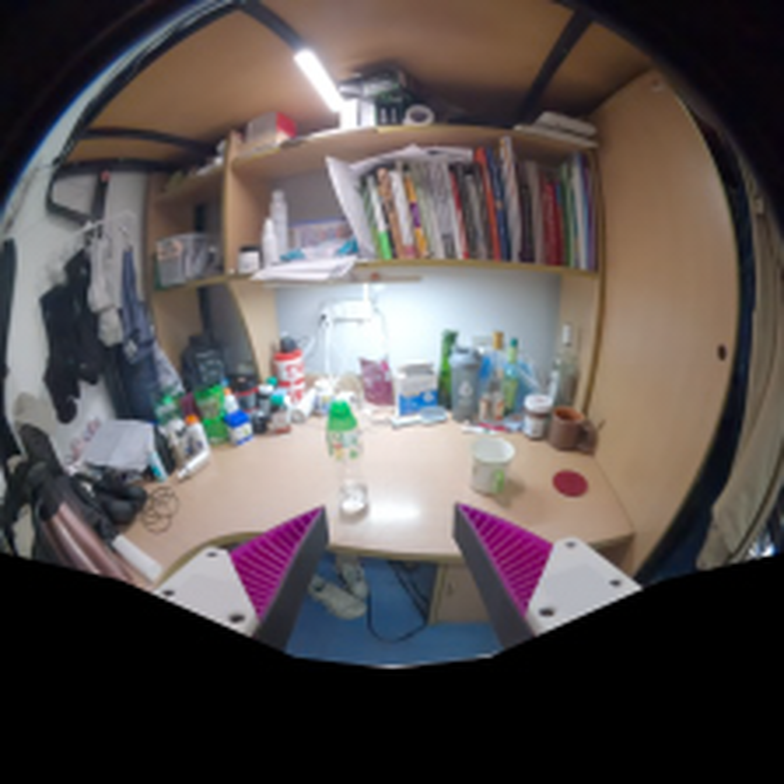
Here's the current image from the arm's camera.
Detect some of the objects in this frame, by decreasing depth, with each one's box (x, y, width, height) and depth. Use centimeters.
1. blue and white box: [396, 364, 42, 52], 91.9 cm
2. clear plastic bottle: [270, 189, 17, 67], 73.6 cm
3. clear plastic bin: [158, 234, 62, 53], 69.9 cm
4. brown mug: [550, 406, 45, 49], 69.3 cm
5. book: [410, 161, 34, 98], 61.2 cm
6. red round coaster: [553, 472, 35, 25], 60.2 cm
7. book: [472, 147, 28, 112], 57.8 cm
8. book: [500, 136, 22, 126], 55.8 cm
9. clear plastic bottle: [326, 399, 42, 115], 51.6 cm

